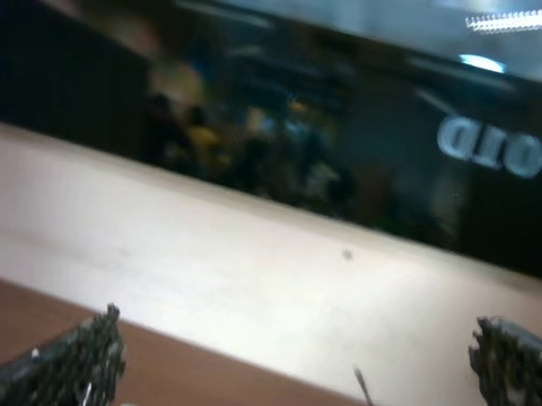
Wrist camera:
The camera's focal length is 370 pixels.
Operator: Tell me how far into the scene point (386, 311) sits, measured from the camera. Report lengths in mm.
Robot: Roughly 825 mm.
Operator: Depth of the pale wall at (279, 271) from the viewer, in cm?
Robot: Roughly 86.7 cm.
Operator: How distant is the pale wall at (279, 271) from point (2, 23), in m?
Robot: Roughly 0.925 m.
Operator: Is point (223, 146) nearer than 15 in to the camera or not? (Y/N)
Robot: N.
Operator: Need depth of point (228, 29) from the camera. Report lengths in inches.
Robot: Roughly 33.6 in.
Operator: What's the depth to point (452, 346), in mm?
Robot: Roughly 800 mm.
